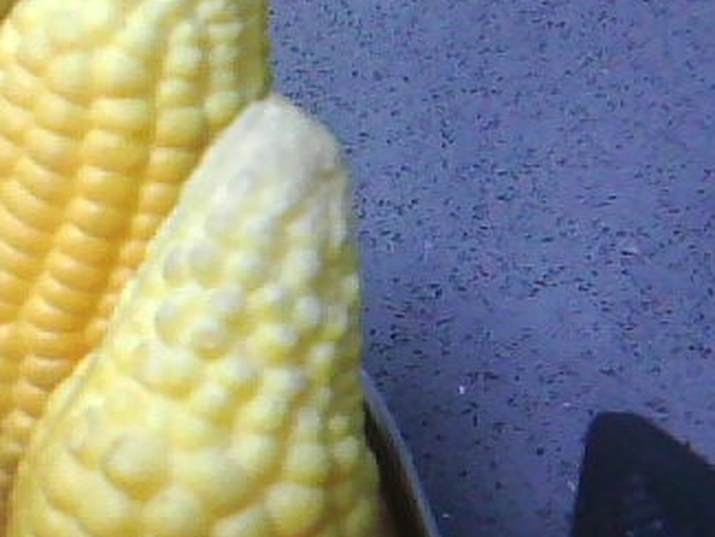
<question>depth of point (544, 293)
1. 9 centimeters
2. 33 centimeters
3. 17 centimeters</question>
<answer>2</answer>
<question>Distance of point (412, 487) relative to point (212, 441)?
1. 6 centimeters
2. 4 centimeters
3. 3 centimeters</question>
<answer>1</answer>
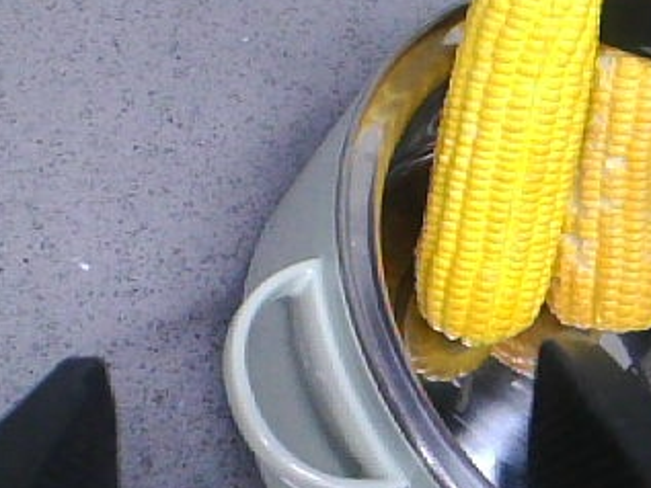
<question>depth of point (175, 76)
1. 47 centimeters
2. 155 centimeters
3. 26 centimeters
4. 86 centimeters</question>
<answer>1</answer>
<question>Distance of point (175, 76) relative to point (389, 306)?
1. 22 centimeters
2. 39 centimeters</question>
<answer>1</answer>
